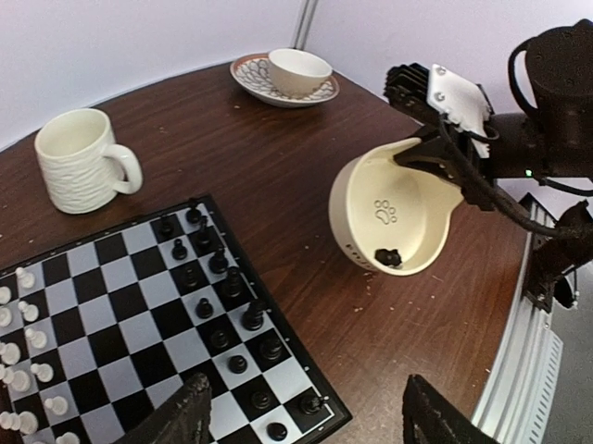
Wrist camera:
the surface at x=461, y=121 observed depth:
20.2 centimeters
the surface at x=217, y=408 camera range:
21.6 centimeters
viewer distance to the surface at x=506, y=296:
38.9 centimeters
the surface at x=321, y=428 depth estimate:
22.5 centimeters
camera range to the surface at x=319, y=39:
73.3 centimeters
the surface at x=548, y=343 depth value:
35.2 centimeters
